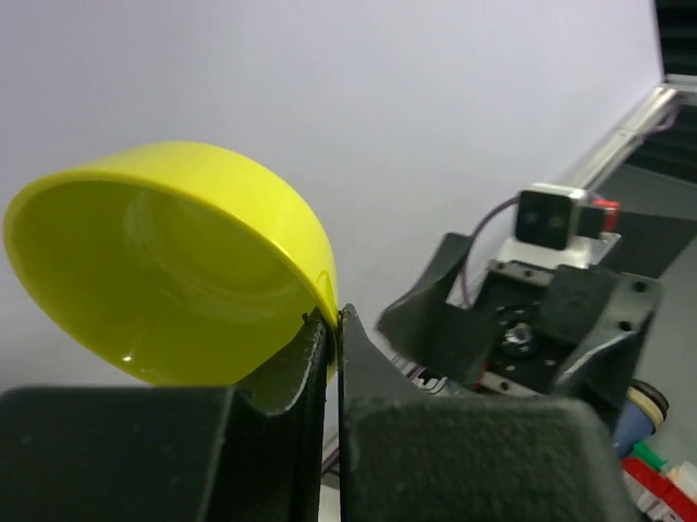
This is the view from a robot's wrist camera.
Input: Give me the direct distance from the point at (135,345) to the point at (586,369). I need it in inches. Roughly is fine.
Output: 8 inches or so.
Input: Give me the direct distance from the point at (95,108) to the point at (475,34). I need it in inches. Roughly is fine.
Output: 18 inches or so.
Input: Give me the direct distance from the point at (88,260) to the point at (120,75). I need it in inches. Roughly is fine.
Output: 12 inches or so.
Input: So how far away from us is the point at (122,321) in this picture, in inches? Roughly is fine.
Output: Roughly 7 inches from the viewpoint.
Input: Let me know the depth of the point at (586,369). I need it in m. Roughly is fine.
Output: That's 0.21 meters.
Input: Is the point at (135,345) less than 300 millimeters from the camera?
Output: Yes
